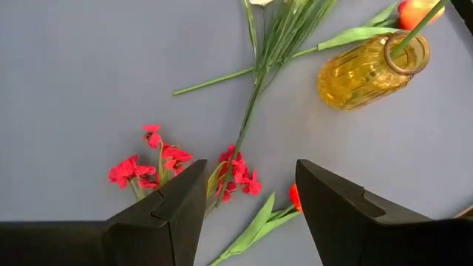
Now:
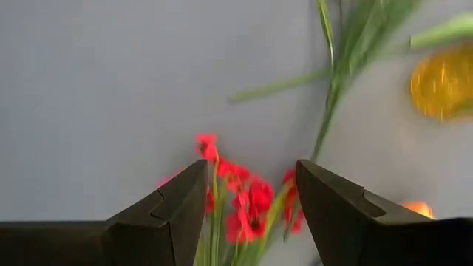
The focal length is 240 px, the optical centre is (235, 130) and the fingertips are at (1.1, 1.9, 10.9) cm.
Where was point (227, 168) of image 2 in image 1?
[170, 151]
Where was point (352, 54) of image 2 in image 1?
[271, 55]
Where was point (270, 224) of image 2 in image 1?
[207, 197]
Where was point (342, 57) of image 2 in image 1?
[263, 58]
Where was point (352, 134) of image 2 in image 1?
[270, 121]
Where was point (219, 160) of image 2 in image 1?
[163, 146]
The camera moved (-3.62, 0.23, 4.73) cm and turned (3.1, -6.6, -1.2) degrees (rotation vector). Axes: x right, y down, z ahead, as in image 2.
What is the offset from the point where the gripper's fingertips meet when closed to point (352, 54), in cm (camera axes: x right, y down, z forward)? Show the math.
In image 1: (271, 55)
Lens distortion: small
Without the rotation = (271, 55) rotated by (-3.1, 6.6, 1.2) degrees = (301, 68)
Parallax in x = 301 - 352 = -51 px
Pixels from centre = 301 - 235 = 66 px
Depth = (focal length * move right - pixels from centre * move ahead) / parallax = (240 * (-3.62) - 66 * 4.73) / (-51) = (-868.8 - 312.18) / (-51) = -1180.98 / (-51) = 23.2 cm
Right of the camera ~ 11.4 cm
Down from the camera ~ -7.4 cm
From the fingertips = (right, down, depth) - fingertips = (11.4, -7.4, 23.2) - (1.1, 1.9, 10.9) = (10.3, -9.3, 12.3) cm
Between the fingers? no
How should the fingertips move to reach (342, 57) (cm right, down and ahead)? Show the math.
In image 1: (263, 58)
Lens distortion: small
Without the rotation = (263, 58) rotated by (-3.1, 6.6, 1.2) degrees = (292, 72)
Parallax in x = 292 - 342 = -50 px
Pixels from centre = 292 - 235 = 57 px
Depth = (focal length * move right - pixels from centre * move ahead) / parallax = (240 * (-3.62) - 57 * 4.73) / (-50) = (-868.8 - 269.61) / (-50) = -1138.41 / (-50) = 22.8 cm
Right of the camera = (x - centre x) * depth / focal length = (342 - 235) * 22.8 / 240 = 10.2 cm
Down from the camera = (y - centre y) * depth / focal length = (57 - 130) * 22.8 / 240 = -6.9 cm
From the fingertips = (right, down, depth) - fingertips = (10.2, -6.9, 22.8) - (1.1, 1.9, 10.9) = (9.1, -8.8, 11.9) cm
Between the fingers? no
